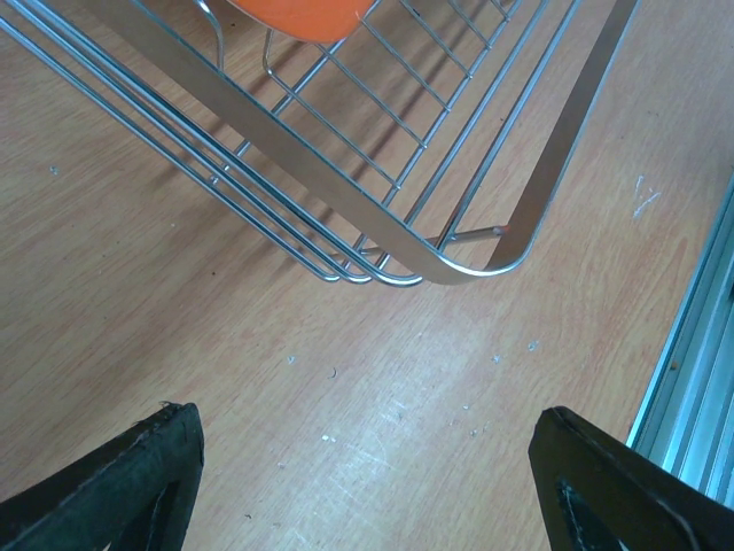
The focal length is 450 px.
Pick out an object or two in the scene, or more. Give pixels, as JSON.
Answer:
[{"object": "rack", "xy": [459, 258]}, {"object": "orange bowl", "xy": [297, 13]}]

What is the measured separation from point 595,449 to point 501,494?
0.19 m

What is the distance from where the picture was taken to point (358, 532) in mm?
199

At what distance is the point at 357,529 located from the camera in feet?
0.65

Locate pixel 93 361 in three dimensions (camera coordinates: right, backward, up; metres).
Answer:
(-0.101, -0.166, -0.033)

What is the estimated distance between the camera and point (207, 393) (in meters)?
0.18

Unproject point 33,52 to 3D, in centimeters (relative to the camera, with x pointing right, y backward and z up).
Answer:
(-12.8, -17.3, 8.5)

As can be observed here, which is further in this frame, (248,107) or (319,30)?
(319,30)

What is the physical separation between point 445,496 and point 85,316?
18.2cm

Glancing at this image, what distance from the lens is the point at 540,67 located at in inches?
7.50

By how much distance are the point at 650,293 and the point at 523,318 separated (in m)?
0.13

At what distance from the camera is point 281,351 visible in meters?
0.20

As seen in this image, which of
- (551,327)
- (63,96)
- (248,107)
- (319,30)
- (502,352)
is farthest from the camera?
(551,327)

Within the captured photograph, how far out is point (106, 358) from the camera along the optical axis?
0.17 m

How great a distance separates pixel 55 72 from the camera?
17.8 centimetres

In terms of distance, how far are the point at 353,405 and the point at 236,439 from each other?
2.13 inches

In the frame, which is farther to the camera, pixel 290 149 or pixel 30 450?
pixel 30 450

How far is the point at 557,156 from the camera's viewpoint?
5.42 inches
